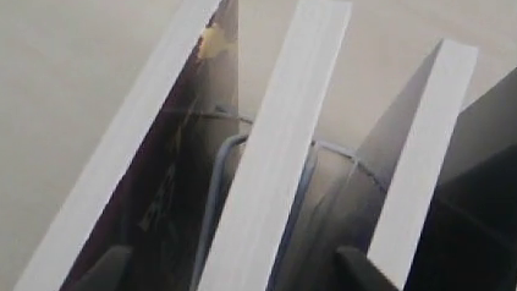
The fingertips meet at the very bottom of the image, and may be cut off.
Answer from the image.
does the gripper need to shift left to line up with the blue book at pixel [422, 155]
Answer:
No.
How far ahead along the tool axis is the thick white-paged book at pixel [267, 180] from the TCP (meters)? Answer in a sentence.
Answer:
In the gripper's forward direction, the gap from the tips to the thick white-paged book at pixel [267, 180] measures 0.053 m.
How far in the gripper's pointing direction does the blue book at pixel [422, 155] lie beyond the fingertips (meters)? Answer in a sentence.
Answer:
The blue book at pixel [422, 155] lies ahead of the gripper tips, along the gripper axis, by 0.059 m.
What's the lateral misalignment of the thick white-paged book at pixel [267, 180] relative to the jaws (meters)? Answer in a sentence.
Answer:
The left-right offset of the thick white-paged book at pixel [267, 180] with respect to the end effector is 0.009 m to the right.
